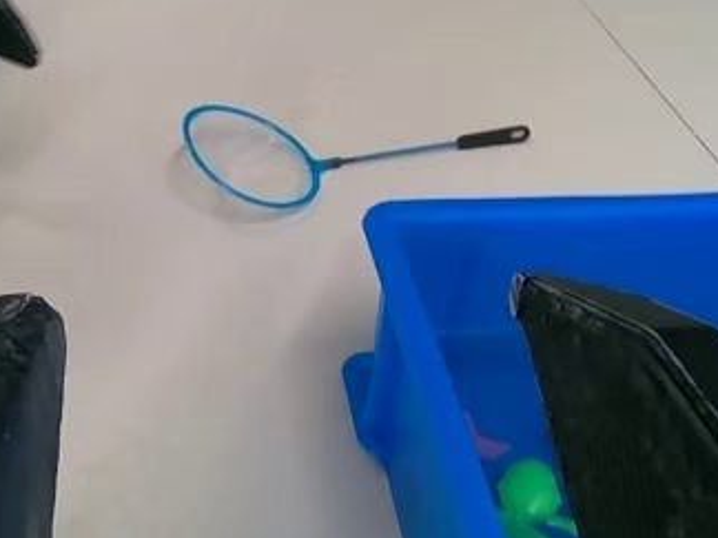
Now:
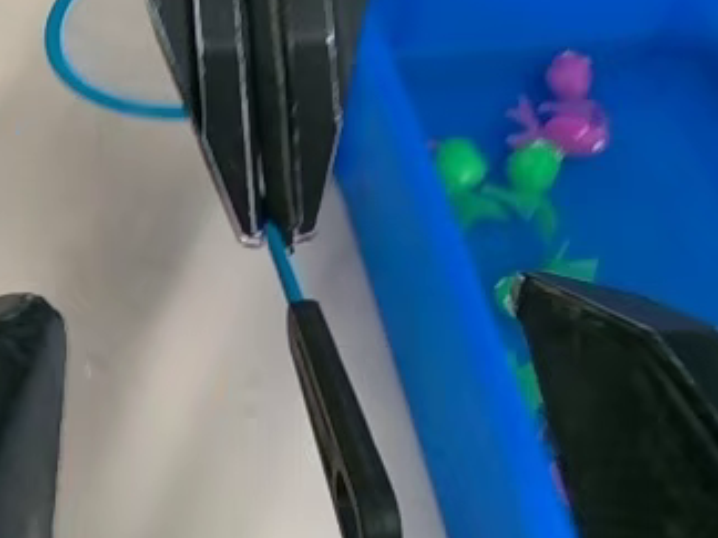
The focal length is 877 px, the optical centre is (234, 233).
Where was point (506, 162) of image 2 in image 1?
hidden
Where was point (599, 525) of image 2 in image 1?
on the gripper
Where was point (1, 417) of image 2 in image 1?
on the gripper
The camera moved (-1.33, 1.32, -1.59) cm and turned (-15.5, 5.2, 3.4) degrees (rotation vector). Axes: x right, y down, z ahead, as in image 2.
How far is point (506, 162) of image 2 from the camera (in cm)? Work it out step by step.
Same point in image 1: hidden, so can't triangulate
Depth by eye ≈ 31.0 cm
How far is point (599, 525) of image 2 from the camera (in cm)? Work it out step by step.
Same point in image 1: it moves with the camera, so can't triangulate
Depth by eye ≈ 8.2 cm
